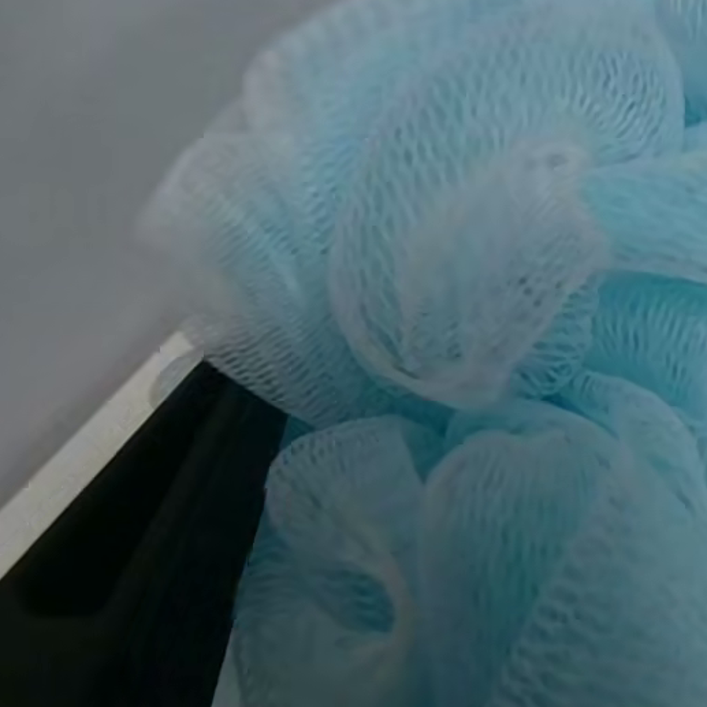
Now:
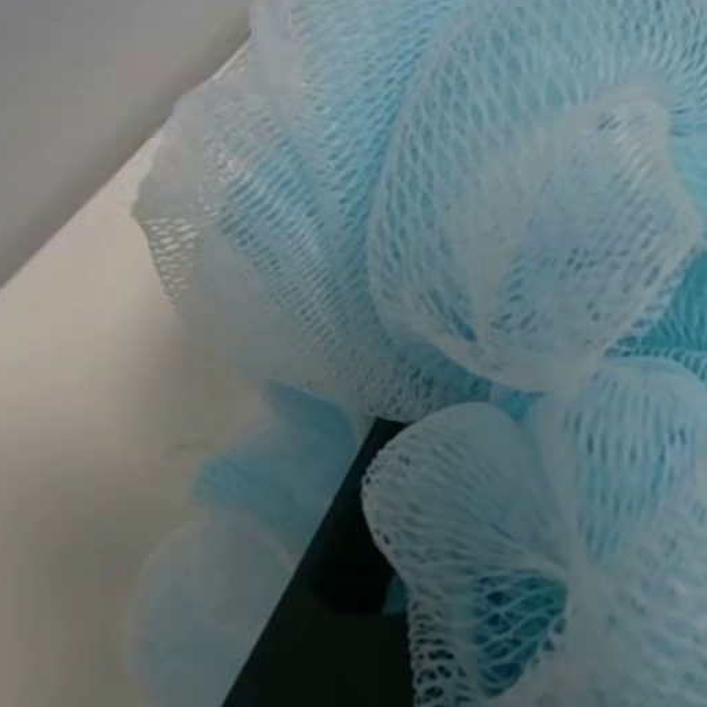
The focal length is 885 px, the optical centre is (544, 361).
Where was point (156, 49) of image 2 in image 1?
hidden
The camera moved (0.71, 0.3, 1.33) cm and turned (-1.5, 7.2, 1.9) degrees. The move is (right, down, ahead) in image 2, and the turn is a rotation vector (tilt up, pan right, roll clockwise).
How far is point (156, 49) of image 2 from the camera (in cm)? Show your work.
Match in image 1: hidden, so can't triangulate
Depth by eye ≈ 18.4 cm
